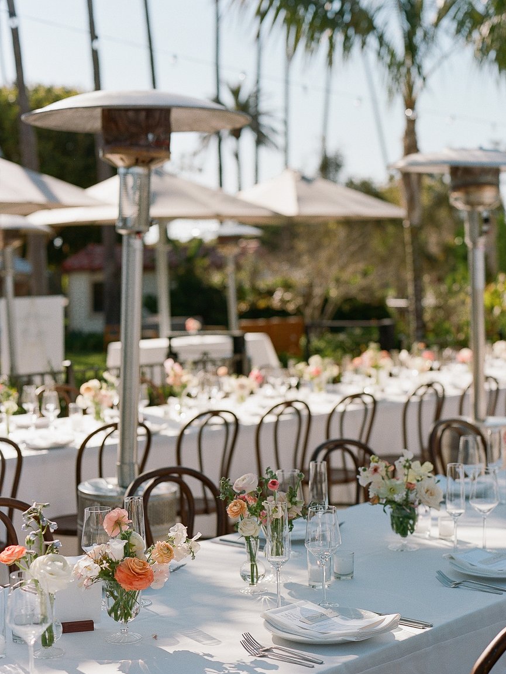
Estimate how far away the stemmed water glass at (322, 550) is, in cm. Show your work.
Opposite edges: (318, 509), (332, 606)
Actual size: about 27.9 cm
Size in the image = sqrt((332 - 318)^2 + (606 - 509)^2) = 98 px
Focal length: about 990 px
Distance = focal length * actual size / size in the image = 990 * 27.9 / 98 = 281.8 cm
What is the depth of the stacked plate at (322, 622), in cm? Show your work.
Opposite edges: (262, 613), (390, 631)
Actual size: about 33.9 cm
Size in the image = sqrt((390 - 262)^2 + (631 - 613)^2) = 129 px
Distance = focal length * actual size / size in the image = 990 * 33.9 / 129 = 260.2 cm
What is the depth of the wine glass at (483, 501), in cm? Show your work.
Opposite edges: (483, 465), (483, 548)
Actual size: about 28.6 cm
Size in the image = 548 - 465 = 83 px
Distance = focal length * actual size / size in the image = 990 * 28.6 / 83 = 341.1 cm
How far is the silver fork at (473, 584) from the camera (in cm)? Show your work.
Opposite edges: (435, 575), (501, 594)
Actual size: about 21.0 cm
Size in the image = sqrt((501 - 435)^2 + (594 - 575)^2) = 69 px
Distance = focal length * actual size / size in the image = 990 * 21.0 / 69 = 301.3 cm
